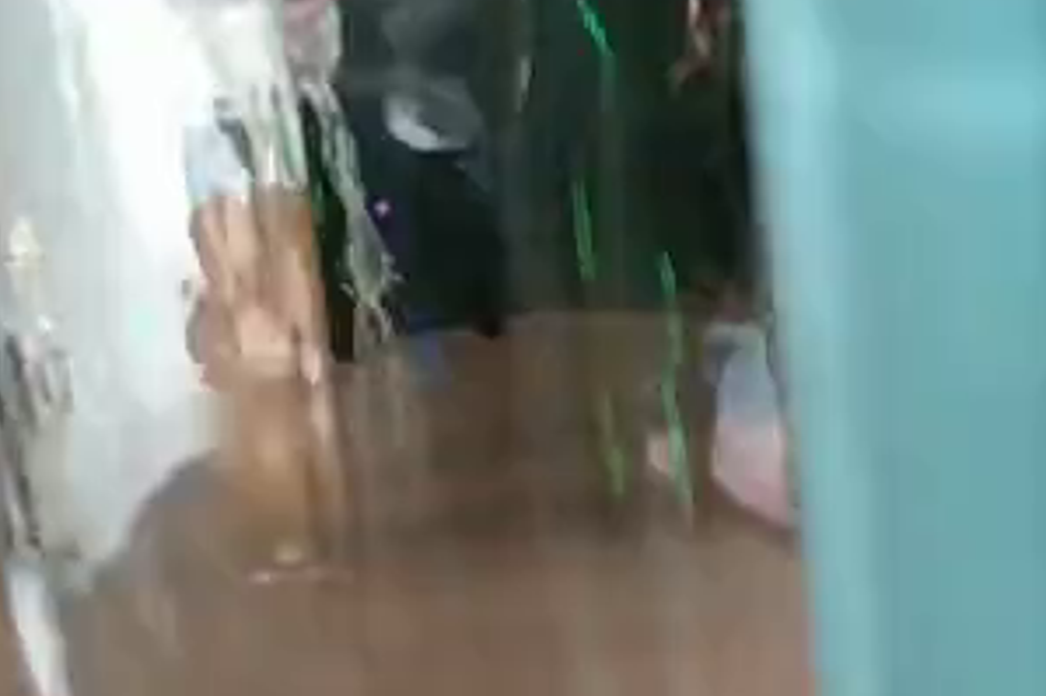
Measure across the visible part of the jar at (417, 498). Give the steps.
Real span ≈ 6.2 cm
Opposite edges: (8, 547), (713, 463)
Span in pixels = sqrt((713 - 8)^2 + (547 - 463)^2) = 710 px
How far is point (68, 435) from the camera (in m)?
0.094
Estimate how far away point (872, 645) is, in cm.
8.2
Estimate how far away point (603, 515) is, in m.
0.125
